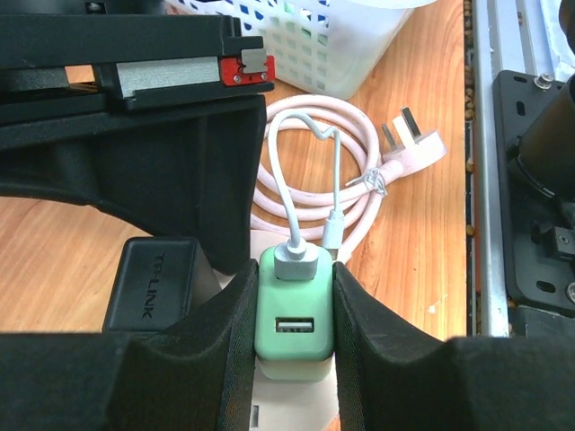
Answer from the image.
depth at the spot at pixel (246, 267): 13.6 cm.
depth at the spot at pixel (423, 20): 34.8 cm.
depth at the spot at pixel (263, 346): 11.6 cm.
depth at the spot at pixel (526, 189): 24.2 cm.
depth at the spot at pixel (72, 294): 19.9 cm.
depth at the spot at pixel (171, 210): 13.7 cm.
